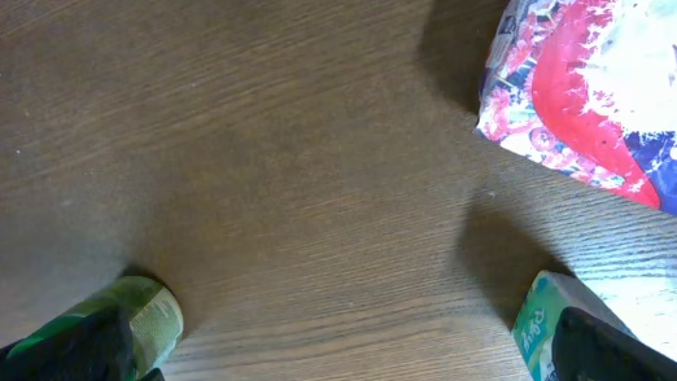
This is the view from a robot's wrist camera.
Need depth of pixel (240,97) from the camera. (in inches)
10.4
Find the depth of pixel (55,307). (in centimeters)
32.6
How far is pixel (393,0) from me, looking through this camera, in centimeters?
23.8
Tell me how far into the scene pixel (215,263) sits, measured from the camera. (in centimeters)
29.4
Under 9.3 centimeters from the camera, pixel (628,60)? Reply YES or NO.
NO
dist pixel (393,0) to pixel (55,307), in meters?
0.333
